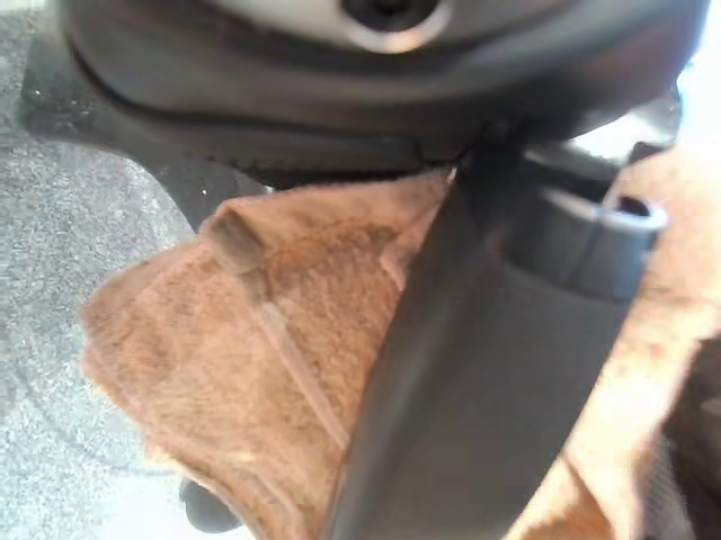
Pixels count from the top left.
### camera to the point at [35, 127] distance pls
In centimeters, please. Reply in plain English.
The depth of the point at [35, 127] is 26.1cm.

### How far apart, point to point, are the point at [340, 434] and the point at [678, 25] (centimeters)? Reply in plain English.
The direct distance between the point at [340, 434] and the point at [678, 25] works out to 9.9cm.

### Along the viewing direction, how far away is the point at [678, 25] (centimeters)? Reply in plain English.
The image puts the point at [678, 25] at a depth of 4.2cm.

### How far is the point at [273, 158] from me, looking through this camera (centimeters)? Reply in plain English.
The point at [273, 158] has a depth from the camera of 6.6cm.

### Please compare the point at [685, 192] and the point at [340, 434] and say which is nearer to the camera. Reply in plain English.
Of the two, the point at [685, 192] and the point at [340, 434], the one nearest the camera is the point at [685, 192].

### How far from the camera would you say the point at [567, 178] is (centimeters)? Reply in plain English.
In camera coordinates, the point at [567, 178] has a depth of 5.2cm.

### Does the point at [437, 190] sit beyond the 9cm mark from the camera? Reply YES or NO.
NO

